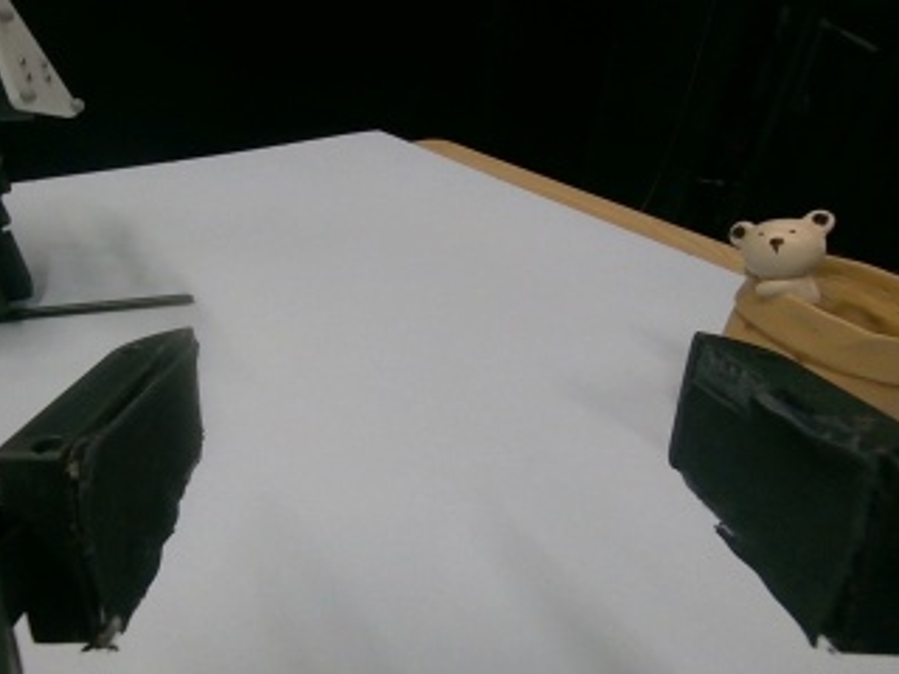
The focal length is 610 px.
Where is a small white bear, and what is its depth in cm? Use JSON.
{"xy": [785, 245], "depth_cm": 23.5}
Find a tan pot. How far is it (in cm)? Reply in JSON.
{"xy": [883, 338], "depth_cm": 21.8}
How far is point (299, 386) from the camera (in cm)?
30.6
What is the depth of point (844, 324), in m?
0.225
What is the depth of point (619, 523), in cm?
23.9
